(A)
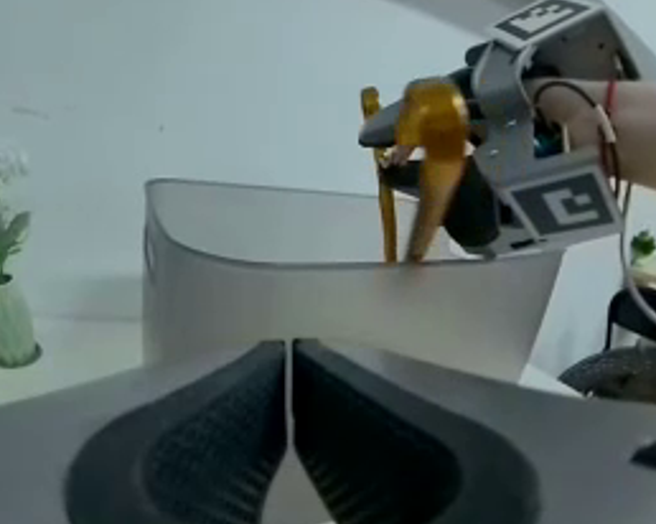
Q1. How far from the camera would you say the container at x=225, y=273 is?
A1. Around 188 mm.

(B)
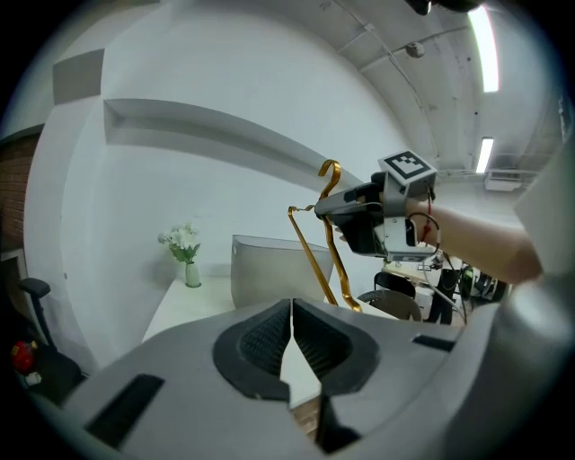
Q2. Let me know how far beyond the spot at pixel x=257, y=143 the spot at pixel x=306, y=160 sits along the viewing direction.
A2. 135 mm farther.

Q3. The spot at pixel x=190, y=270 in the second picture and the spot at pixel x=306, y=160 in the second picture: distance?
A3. I'd say 851 mm.

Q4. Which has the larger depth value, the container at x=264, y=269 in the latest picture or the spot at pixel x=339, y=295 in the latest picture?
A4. That would be the spot at pixel x=339, y=295 in the latest picture.

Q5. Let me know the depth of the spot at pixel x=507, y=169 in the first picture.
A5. Depth: 193 mm.

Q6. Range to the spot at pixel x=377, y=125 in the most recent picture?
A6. That's 1152 mm.

